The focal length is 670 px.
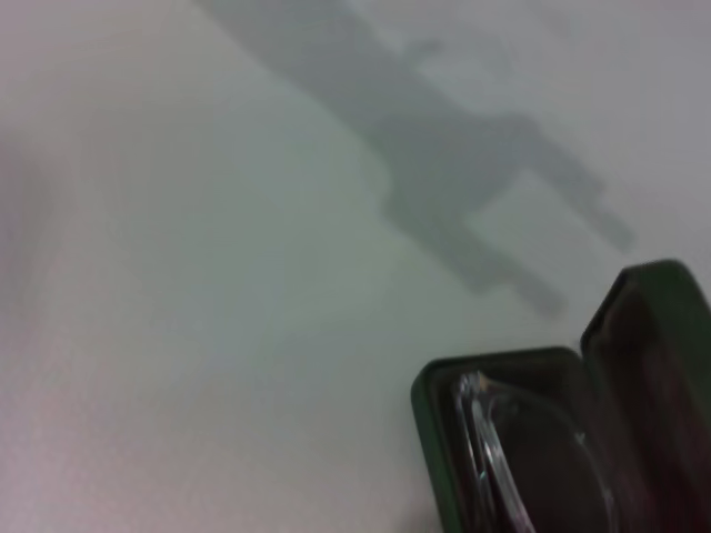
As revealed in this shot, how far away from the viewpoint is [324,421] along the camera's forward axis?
0.764 ft

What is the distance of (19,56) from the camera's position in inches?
11.08

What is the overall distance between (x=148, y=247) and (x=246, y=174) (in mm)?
52

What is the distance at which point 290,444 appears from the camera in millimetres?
226

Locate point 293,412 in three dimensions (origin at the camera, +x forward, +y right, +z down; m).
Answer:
(0.232, -0.024, 0.050)

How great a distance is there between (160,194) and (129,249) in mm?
27

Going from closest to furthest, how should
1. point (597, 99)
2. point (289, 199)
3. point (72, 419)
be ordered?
1. point (72, 419)
2. point (289, 199)
3. point (597, 99)

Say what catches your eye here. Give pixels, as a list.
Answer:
- glasses (521, 458)

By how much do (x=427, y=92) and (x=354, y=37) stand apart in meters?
0.05

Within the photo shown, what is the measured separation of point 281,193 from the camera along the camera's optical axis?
10.97 inches

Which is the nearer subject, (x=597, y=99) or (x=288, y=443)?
(x=288, y=443)

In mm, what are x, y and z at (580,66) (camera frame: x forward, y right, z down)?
(374, 120, -112)

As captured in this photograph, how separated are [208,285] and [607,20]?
0.30 metres

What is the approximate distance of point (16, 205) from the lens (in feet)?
0.81

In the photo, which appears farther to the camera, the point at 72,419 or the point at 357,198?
the point at 357,198

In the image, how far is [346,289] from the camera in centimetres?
26.3

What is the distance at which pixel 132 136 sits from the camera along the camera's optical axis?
0.28 metres

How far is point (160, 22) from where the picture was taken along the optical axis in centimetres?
31.1
